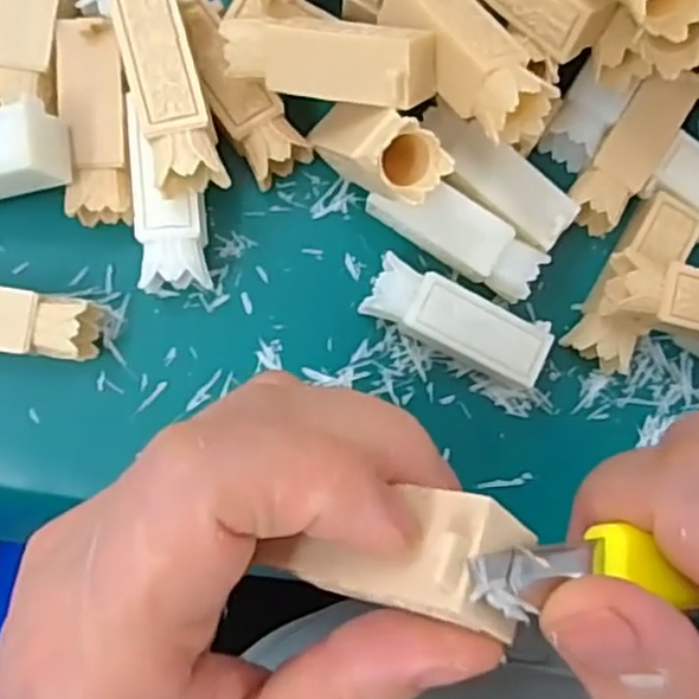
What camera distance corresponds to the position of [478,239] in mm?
247

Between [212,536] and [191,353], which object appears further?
[191,353]

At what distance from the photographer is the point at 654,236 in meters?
0.249

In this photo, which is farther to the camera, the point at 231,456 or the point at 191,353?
the point at 191,353

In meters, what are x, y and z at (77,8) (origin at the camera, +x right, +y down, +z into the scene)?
(-0.084, -0.109, 0.254)

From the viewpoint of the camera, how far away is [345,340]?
0.265 metres

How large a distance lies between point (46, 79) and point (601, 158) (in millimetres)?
179

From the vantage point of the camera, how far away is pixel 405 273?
248 mm

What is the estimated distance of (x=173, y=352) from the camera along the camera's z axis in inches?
10.42

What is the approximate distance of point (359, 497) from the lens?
116mm

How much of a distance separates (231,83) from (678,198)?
6.04 inches

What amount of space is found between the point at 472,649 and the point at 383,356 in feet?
0.473

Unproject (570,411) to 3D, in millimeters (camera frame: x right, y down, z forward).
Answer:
(80, 22, 265)

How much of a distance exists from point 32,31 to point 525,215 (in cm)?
16.5

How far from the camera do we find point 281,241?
0.267m

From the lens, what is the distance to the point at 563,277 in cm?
27.2

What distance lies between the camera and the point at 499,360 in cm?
24.7

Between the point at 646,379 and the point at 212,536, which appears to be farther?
the point at 646,379

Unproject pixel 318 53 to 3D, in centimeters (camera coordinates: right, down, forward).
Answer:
(-0.7, -8.5, 22.2)

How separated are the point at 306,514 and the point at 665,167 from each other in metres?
0.198

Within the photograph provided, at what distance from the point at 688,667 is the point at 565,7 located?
178 mm
